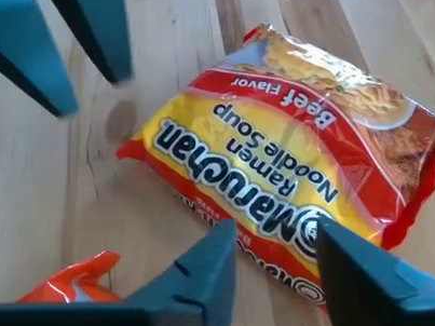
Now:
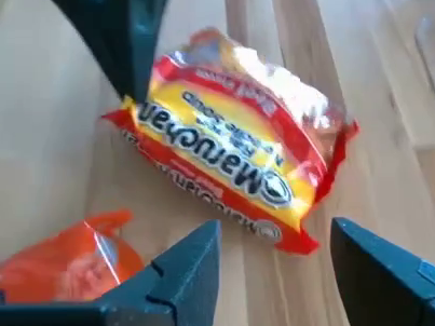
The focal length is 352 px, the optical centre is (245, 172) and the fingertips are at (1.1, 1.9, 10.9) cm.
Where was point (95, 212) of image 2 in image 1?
[76, 261]
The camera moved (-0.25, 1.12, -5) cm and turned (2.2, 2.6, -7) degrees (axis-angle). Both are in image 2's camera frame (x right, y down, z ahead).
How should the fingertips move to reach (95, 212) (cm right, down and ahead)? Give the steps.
Same point in image 1: (76, 261)
Lens distortion: small
With the camera's turn undone = (76, 261) rotated by (-2.2, -2.6, 7) degrees = (43, 255)
Parallax in x = 43 − 95 = -52 px
Pixels from centre = 43 − 245 = -202 px
Depth = (focal length × move right − pixels from centre × move ahead) / parallax = (352 × (-0.25) − (-202) × (-5)) / (-52) = (-88 − 1010) / (-52) = -1098 / (-52) = 21.1 cm
Right of the camera = (x − centre x) × depth / focal length = (95 − 245) × 21.1 / 352 = -9.0 cm
Down from the camera = (y − centre y) × depth / focal length = (212 − 172) × 21.1 / 352 = 2.4 cm
From the fingertips = (right, down, depth) − fingertips = (-9.0, 2.4, 21.1) − (1.1, 1.9, 10.9) = (-10.1, 0.5, 10.2) cm
Between the fingers? no
